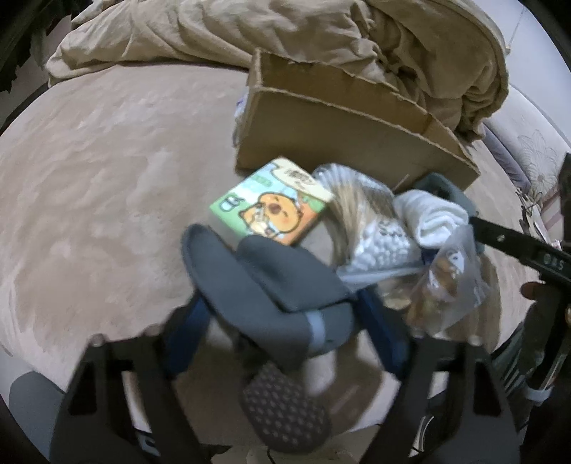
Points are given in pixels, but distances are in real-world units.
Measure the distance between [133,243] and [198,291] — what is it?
5.5 centimetres

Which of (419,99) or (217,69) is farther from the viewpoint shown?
(419,99)

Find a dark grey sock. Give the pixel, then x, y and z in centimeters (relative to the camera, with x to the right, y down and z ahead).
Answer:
(271, 286), at (-0.6, 2.4, 9.6)

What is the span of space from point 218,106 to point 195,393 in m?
0.252

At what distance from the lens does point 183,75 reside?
24.9 cm

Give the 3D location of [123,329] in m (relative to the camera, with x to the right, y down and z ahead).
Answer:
(-0.088, 0.054, 0.087)

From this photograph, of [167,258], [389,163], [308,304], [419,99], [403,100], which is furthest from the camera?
[419,99]

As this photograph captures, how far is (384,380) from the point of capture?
4.39 inches

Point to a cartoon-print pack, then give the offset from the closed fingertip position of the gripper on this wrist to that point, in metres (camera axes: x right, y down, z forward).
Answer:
(271,202), offset (-0.006, -0.050, -0.014)

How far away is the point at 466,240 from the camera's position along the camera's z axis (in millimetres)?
96

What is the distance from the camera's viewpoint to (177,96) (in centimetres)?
20.9

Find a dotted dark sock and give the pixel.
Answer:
(286, 410)

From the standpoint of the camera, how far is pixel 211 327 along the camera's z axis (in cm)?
10.3

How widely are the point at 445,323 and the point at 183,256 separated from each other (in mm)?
164

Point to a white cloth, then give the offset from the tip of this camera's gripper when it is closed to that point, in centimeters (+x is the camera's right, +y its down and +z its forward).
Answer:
(432,214), offset (9.4, -4.5, -1.5)

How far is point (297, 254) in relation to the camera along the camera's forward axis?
10.4 centimetres

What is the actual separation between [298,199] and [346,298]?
59 millimetres

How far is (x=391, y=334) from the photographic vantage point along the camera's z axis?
2.80 inches

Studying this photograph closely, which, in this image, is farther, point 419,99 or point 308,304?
point 419,99

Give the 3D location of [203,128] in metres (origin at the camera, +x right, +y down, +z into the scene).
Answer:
(-0.074, -0.094, 0.176)

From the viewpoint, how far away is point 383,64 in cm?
30.9
